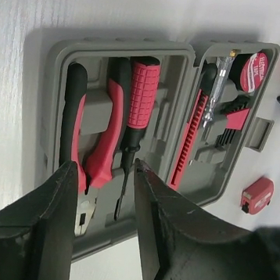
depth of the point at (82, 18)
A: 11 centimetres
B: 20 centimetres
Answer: B
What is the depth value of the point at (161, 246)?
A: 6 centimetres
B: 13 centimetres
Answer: A
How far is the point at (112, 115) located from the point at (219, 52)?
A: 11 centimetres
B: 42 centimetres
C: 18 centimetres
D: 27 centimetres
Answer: A
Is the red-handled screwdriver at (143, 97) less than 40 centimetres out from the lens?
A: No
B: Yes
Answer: B
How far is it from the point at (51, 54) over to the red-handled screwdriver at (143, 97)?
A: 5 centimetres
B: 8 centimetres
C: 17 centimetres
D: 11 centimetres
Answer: B
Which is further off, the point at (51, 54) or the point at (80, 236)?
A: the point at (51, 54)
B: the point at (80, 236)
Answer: B
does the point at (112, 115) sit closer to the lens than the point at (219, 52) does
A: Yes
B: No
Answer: A
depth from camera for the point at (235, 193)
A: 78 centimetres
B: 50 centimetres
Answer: B
